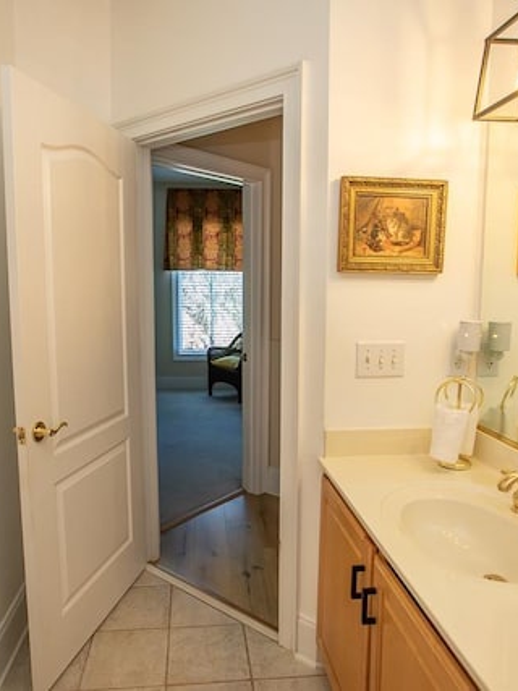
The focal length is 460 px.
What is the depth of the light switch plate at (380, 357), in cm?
156.3
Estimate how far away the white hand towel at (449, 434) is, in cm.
140.4
